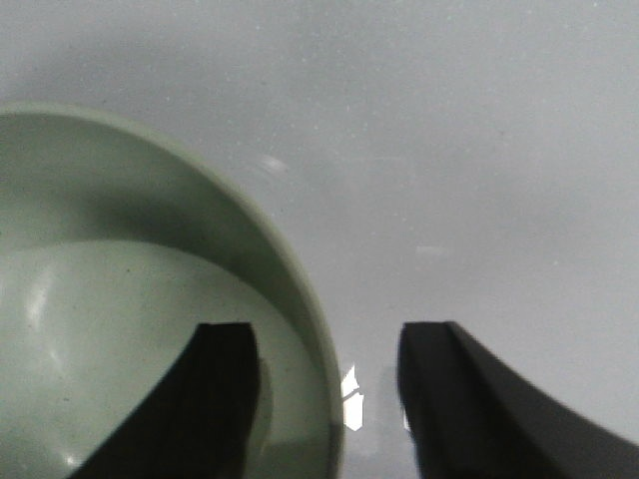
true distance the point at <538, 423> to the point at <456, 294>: 8.6 centimeters
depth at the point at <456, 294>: 15.9 centimeters
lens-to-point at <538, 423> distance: 7.4 centimeters
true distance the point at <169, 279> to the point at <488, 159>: 10.7 centimeters
